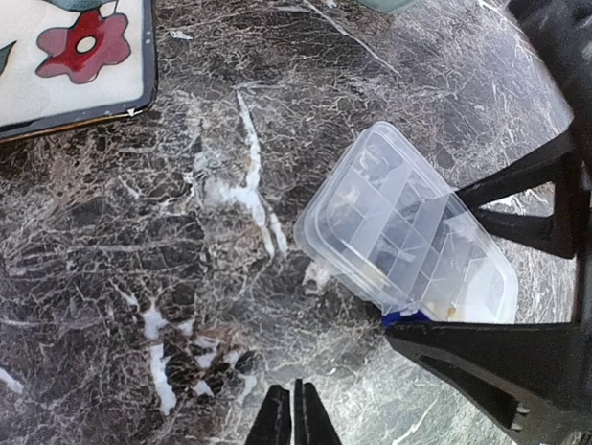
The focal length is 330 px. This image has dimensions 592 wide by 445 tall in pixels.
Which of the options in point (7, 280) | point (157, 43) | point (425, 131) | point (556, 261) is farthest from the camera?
point (556, 261)

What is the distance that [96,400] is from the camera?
0.283 ft

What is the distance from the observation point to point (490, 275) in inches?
6.13

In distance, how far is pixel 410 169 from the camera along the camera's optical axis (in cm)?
13.8

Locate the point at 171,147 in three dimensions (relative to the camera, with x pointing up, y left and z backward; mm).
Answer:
(28, 47, -116)

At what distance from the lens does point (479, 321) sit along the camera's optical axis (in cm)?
14.4

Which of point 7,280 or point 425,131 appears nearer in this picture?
point 7,280

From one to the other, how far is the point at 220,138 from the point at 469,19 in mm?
303

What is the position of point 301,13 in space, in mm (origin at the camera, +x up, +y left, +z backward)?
(116, -4, -158)

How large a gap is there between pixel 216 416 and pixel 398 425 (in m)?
0.089

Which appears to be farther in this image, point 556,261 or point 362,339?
point 556,261

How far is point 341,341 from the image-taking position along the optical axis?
12.9 centimetres

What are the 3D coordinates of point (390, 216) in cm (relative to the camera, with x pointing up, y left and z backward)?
(0.3, -3.8, -13.0)

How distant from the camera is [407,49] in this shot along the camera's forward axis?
19.2 centimetres

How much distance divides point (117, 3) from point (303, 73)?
9.2 cm

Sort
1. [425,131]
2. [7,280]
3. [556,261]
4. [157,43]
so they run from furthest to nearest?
1. [556,261]
2. [425,131]
3. [157,43]
4. [7,280]

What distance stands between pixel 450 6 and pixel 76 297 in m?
0.361

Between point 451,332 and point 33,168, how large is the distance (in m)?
0.157

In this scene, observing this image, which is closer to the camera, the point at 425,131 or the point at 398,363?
the point at 398,363

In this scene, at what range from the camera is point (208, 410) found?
10.2 centimetres

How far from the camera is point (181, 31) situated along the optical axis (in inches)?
4.96

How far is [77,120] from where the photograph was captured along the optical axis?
0.085m

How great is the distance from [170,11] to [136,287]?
0.124 metres
